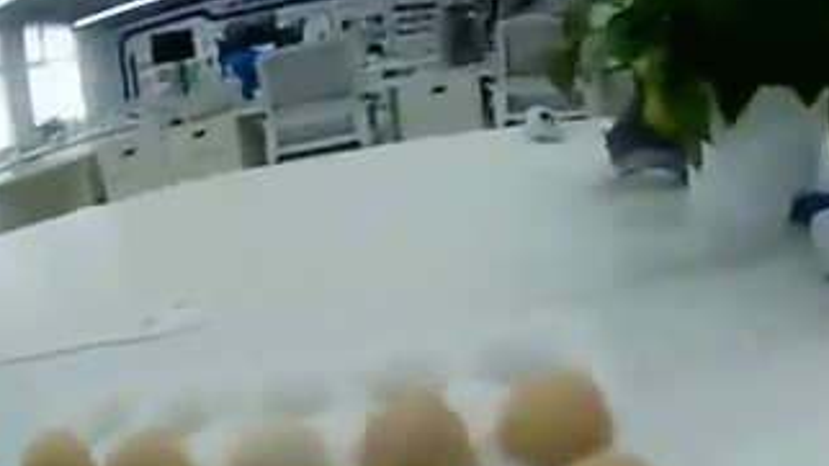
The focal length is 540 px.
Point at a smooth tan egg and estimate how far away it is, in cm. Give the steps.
Position in the image: (554, 426)
Endpoints: (500, 443), (602, 395)
Size in the image = sqrt((602 - 500)**2 + (443 - 395)**2) = 113 px
Physical size ~ 4.0 cm
Depth = focal length * physical size / size in the image = 540 * 4.0 / 113 = 19.1 cm
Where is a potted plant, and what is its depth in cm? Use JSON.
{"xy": [773, 9], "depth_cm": 31.4}
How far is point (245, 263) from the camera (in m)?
0.468
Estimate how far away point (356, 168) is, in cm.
77.4
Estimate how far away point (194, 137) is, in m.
2.192
